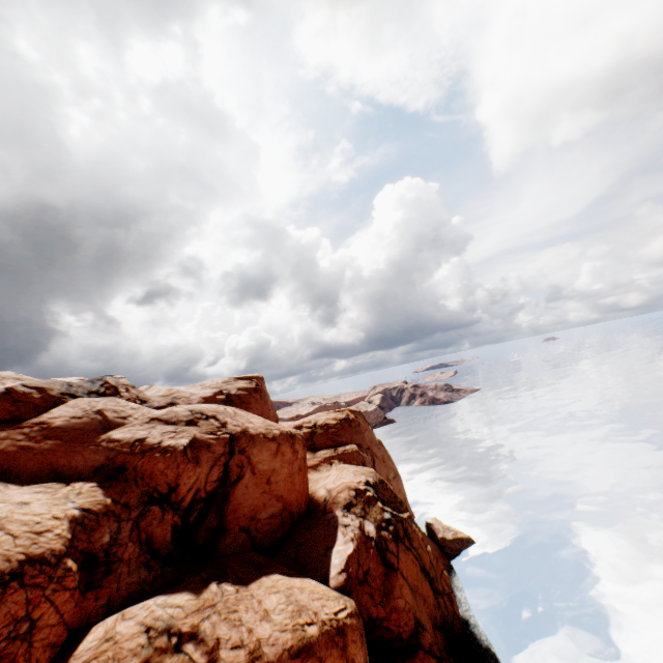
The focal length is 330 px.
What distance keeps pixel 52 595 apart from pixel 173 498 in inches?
334

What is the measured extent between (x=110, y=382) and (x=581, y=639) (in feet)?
153

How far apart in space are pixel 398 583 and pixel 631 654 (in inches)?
770

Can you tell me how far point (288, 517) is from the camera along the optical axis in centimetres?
2914

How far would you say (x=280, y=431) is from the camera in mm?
31828

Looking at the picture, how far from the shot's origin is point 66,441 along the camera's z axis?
23.0 m

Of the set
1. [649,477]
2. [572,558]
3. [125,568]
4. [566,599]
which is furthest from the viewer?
[649,477]

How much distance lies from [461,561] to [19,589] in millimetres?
43595

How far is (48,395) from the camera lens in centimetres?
2611

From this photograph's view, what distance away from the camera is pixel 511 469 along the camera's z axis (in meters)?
63.1

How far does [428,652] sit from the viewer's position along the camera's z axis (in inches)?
917

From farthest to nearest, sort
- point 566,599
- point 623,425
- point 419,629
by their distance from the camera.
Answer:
point 623,425
point 566,599
point 419,629

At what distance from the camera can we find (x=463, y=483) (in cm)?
6209

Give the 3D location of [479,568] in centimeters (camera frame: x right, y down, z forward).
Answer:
(1745, 2798, 3919)

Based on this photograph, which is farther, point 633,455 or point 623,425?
point 623,425

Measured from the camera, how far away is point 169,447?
2400cm

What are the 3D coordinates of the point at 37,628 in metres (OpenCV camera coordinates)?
(-12.19, 12.32, 13.76)

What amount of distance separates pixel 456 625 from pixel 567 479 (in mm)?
36527

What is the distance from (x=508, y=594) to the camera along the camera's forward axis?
113 ft

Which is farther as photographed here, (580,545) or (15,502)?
(580,545)

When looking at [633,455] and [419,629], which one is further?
[633,455]

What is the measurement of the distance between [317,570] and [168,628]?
37.0 feet

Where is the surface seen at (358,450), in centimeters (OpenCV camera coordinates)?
(395, 1706, 4769)
